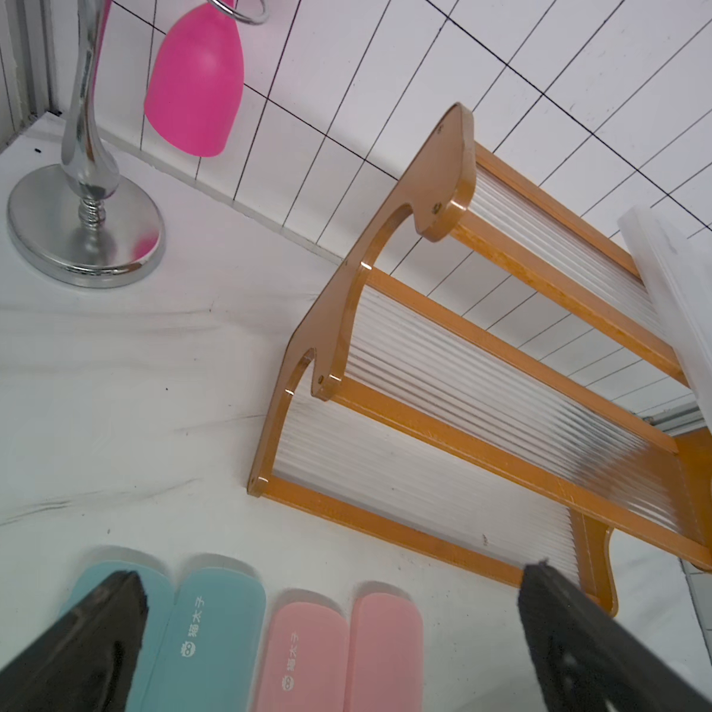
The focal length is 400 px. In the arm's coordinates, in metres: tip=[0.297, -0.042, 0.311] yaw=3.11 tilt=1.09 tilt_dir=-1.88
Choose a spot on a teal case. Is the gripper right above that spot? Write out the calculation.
Teal case: at (207, 656)
Spot straight below the gripper: (142, 610)
Error right in the picture ≈ 0.051 m
Error up in the picture ≈ -0.028 m
Picture right, in the arm's axes = (cos(yaw), sin(yaw)) = (cos(3.11), sin(3.11)) = (-1.000, 0.032)
Picture up, in the arm's axes = (-sin(yaw), cos(yaw)) = (-0.032, -1.000)
Move = error right · picture right + error up · picture up = 0.051 · (-1.000, 0.032) + (-0.028) · (-0.032, -1.000) = (-0.050, 0.030) m
Goal = tip + move = (0.297, -0.042) + (-0.050, 0.030) = (0.247, -0.012) m
Length of the move = √((-0.050)² + 0.030²) = 0.058 m
Lined up (within 0.02 m)? 0.058 ≥ 0.02, so no
